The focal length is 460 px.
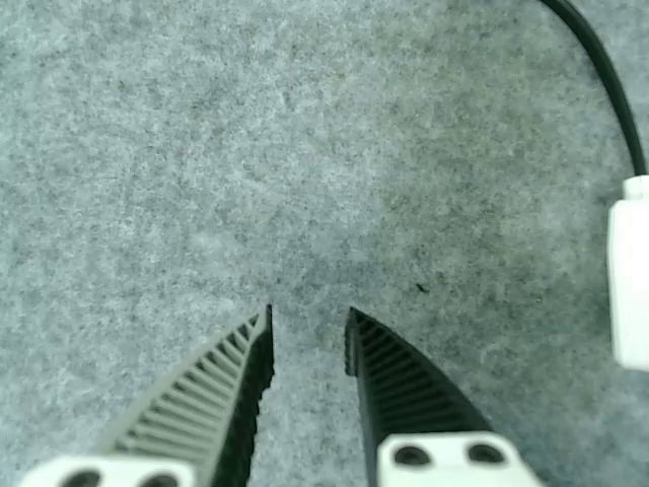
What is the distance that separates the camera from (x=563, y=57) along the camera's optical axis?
154mm

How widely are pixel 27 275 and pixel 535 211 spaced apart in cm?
16.7

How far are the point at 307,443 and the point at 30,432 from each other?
8.8cm

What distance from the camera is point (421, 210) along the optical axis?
5.96 inches

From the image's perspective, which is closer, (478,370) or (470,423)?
(470,423)

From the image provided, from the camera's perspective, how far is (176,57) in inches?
5.95

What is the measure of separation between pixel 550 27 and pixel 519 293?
0.09 metres

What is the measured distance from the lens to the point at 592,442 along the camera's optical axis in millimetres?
149

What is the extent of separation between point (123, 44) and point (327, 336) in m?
0.12

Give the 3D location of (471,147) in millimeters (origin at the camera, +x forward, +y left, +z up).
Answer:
(152, -49, 32)

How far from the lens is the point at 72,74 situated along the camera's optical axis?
5.91 inches

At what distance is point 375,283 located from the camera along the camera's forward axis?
15.0 cm

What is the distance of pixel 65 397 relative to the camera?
14.7 cm

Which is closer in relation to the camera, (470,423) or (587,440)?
(470,423)

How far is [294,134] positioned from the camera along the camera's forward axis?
151 mm

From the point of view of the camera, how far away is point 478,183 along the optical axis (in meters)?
0.15

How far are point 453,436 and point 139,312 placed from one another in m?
0.11

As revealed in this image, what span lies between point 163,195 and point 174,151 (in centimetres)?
1.5

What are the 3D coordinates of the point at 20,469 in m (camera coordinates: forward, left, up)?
(0.146, 0.097, -0.072)

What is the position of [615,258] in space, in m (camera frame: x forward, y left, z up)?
(0.134, -0.085, -0.004)
